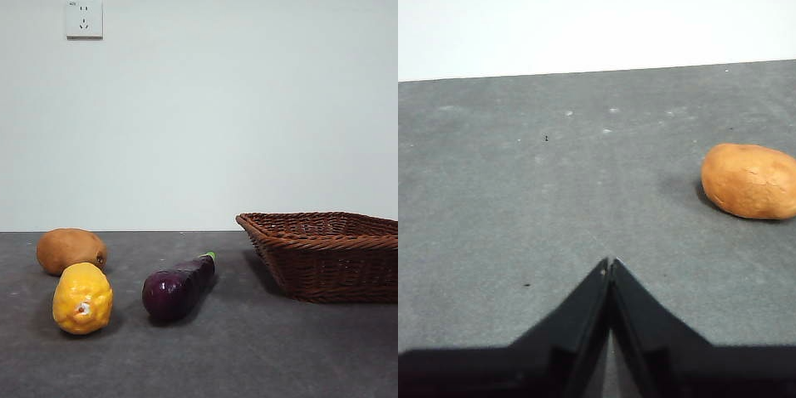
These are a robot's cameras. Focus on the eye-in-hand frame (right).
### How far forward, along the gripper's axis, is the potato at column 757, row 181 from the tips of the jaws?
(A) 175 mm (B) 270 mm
A

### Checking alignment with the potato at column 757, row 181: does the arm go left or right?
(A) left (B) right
B

